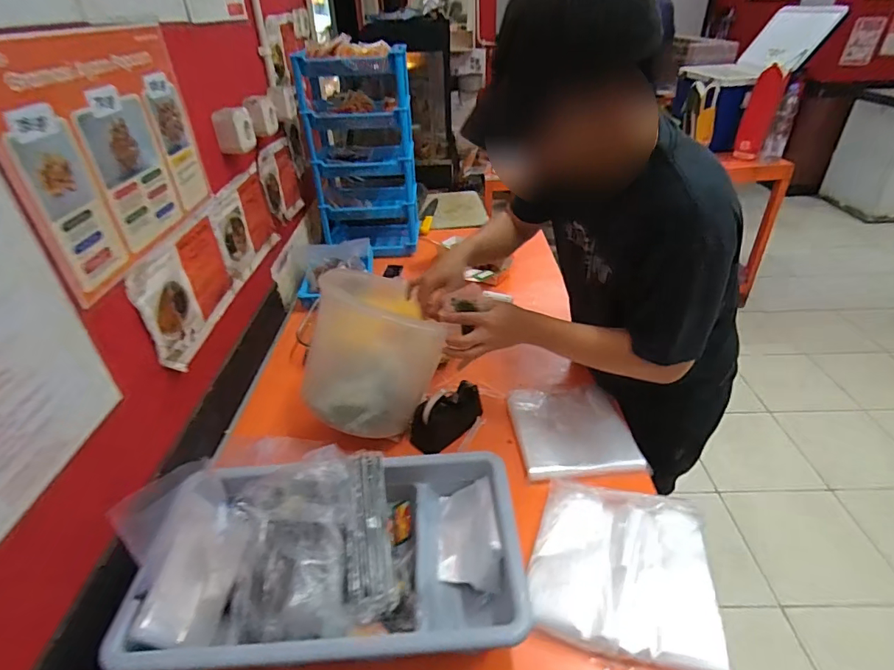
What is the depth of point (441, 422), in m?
0.90
